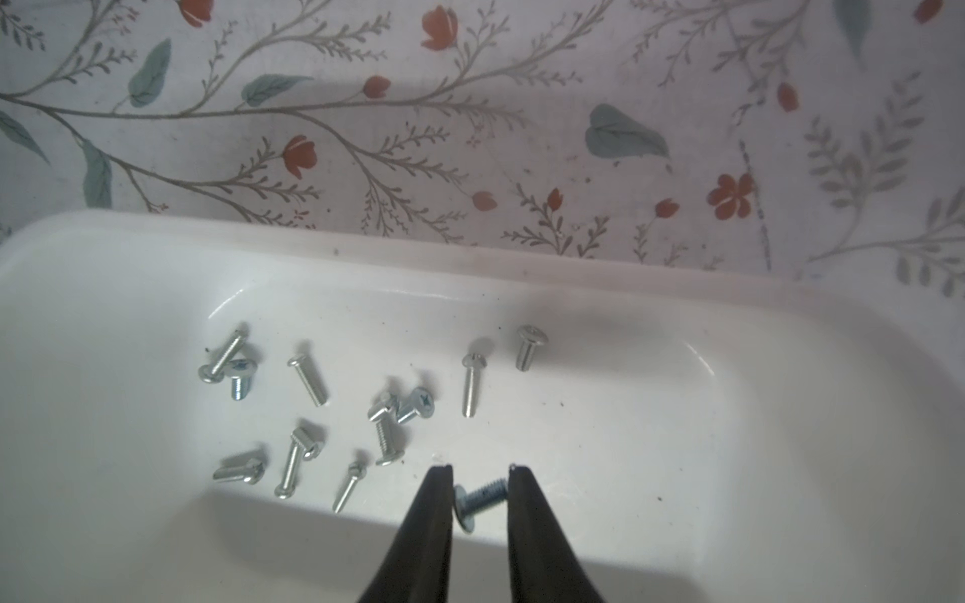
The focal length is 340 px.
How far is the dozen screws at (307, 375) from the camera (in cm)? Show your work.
Real span: about 2.3 cm
Opposite edges: (295, 356), (325, 402)
Span in pixels = sqrt((325 - 295)^2 + (402 - 356)^2) = 55 px
Distance = focal length * real span / span in pixels = 340 * 2.3 / 55 = 14.2 cm
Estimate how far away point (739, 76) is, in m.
0.125
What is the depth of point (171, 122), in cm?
15.3
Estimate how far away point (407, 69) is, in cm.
13.8
